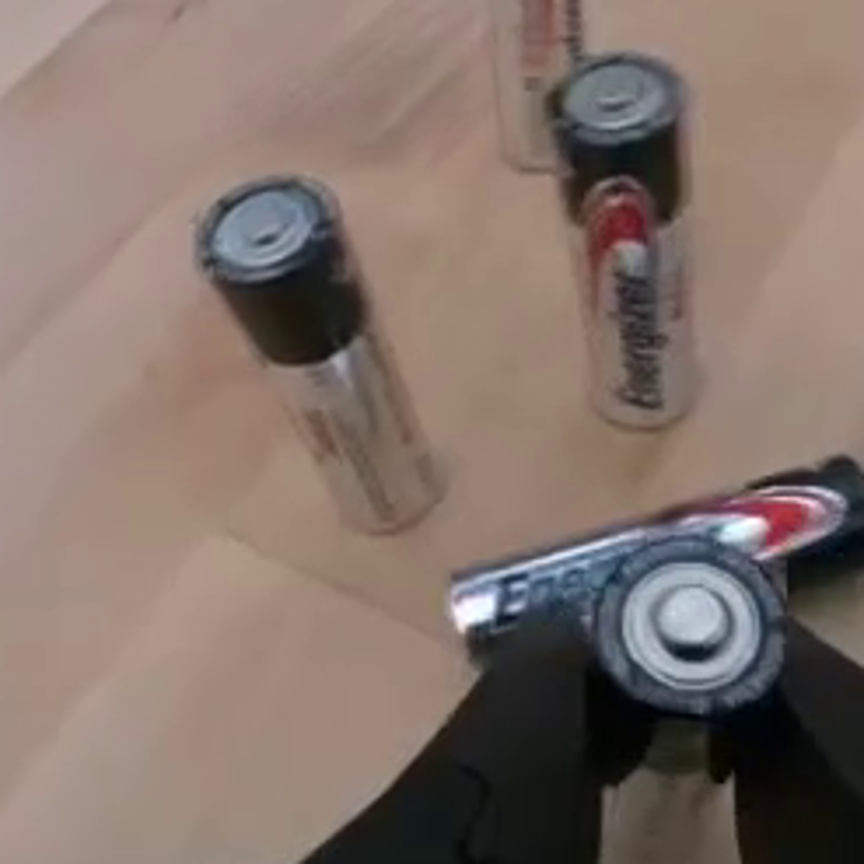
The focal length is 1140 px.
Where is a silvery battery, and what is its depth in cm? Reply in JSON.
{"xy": [620, 99], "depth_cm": 11.3}
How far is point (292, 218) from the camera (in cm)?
10.8
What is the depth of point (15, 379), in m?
0.170
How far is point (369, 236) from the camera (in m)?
0.181
